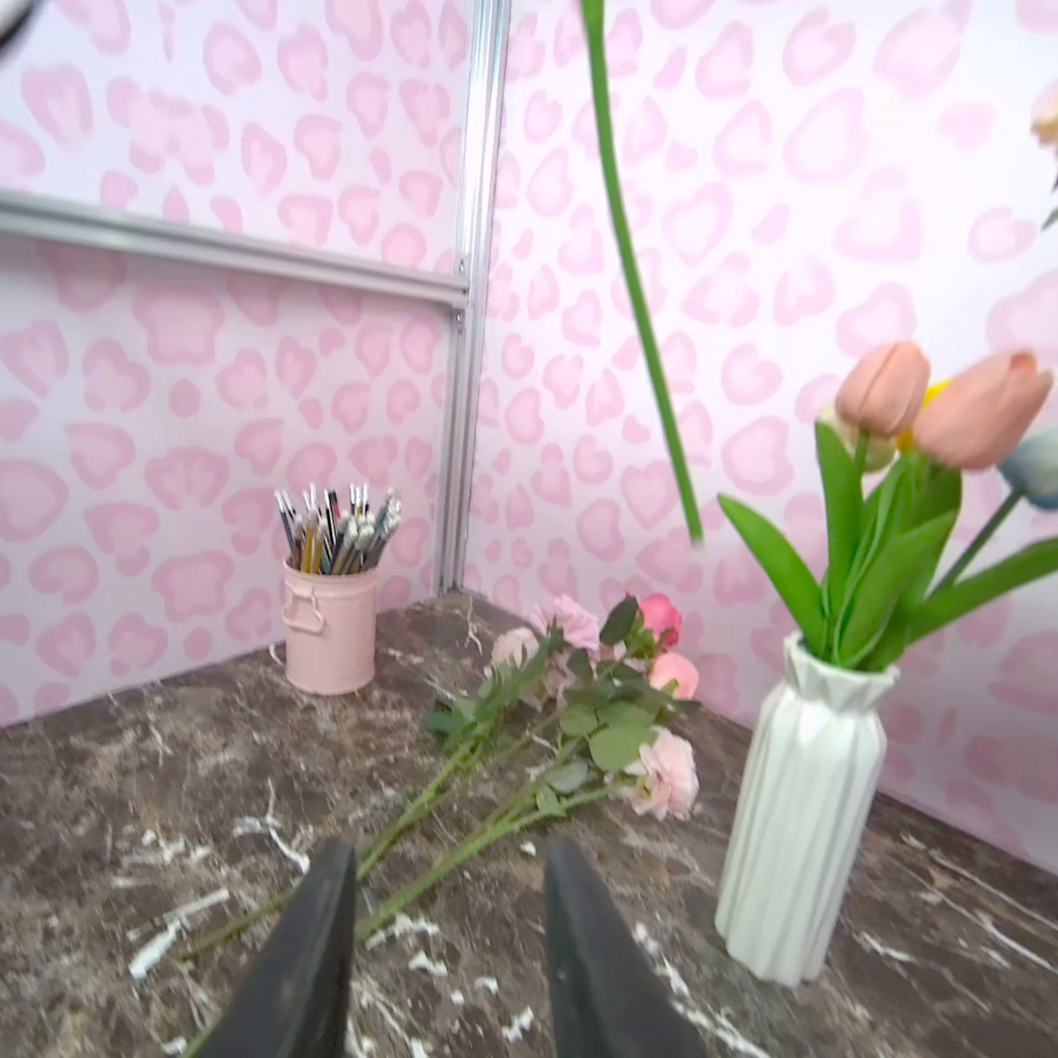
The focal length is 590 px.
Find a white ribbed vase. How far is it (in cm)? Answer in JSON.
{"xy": [819, 740], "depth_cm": 30.4}
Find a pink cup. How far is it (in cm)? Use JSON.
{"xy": [325, 604], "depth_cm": 55.4}
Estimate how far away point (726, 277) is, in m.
0.59
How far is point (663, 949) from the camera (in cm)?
35.4
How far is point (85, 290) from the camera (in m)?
0.54
